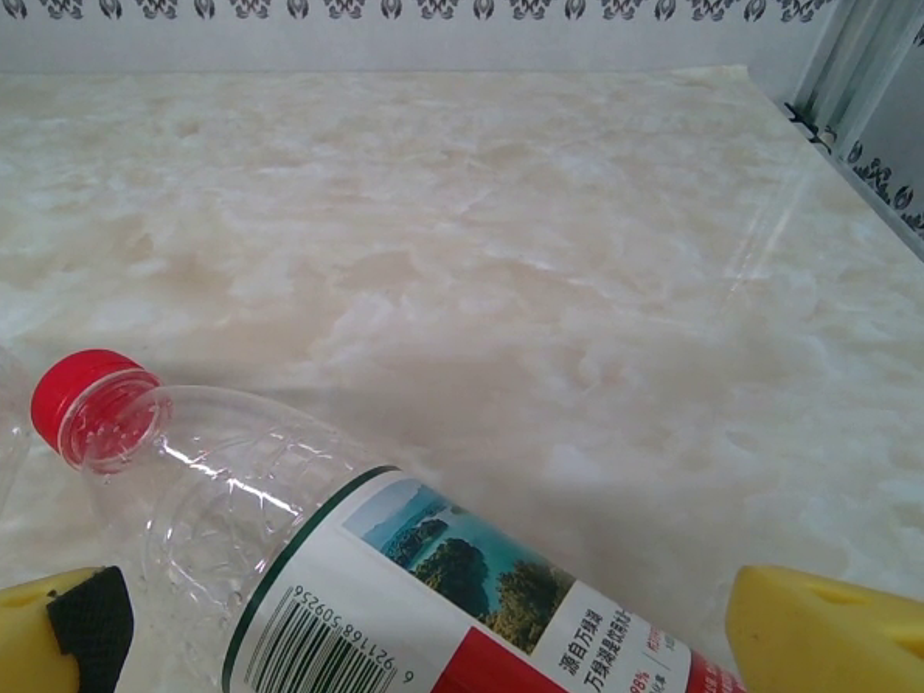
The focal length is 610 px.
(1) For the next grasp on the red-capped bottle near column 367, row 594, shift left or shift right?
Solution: left
